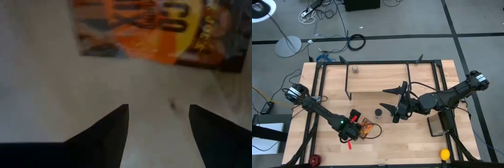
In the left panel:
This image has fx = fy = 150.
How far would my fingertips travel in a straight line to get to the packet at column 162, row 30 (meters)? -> About 0.061 m.
